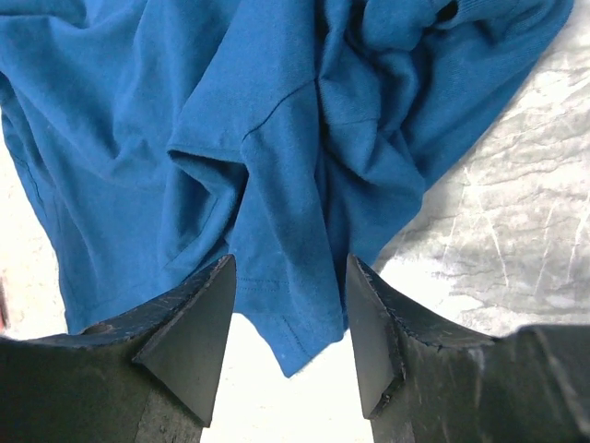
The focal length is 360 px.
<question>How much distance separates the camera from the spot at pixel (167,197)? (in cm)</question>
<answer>23.2cm</answer>
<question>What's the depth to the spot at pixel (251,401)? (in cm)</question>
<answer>26.5cm</answer>
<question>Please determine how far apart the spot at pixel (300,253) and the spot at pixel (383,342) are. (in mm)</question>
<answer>92mm</answer>
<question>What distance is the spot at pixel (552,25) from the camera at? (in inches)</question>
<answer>5.4in</answer>
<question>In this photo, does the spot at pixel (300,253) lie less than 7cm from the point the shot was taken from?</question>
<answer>nope</answer>
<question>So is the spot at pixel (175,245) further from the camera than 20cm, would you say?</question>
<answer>yep</answer>
